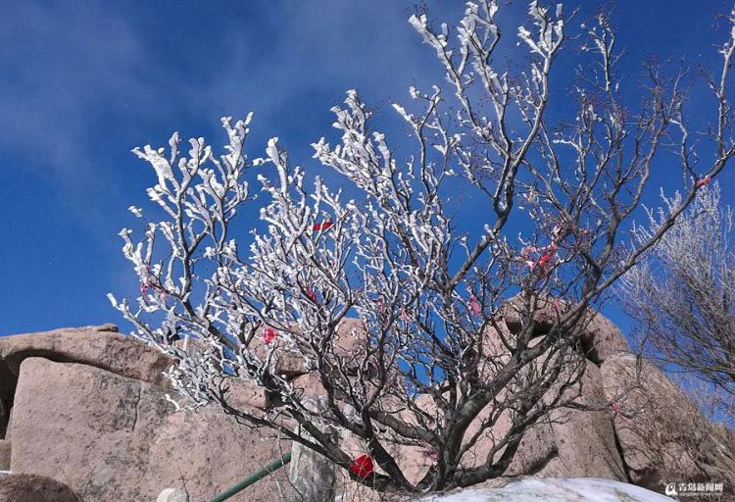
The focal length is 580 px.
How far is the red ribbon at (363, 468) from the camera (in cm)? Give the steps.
Opposite edges: (349, 467), (374, 467)
True span: about 23.3 cm
Span in the image = 374 - 349 = 25 px
Depth = focal length * true span / span in the image = 580 * 23.3 / 25 = 540.6 cm
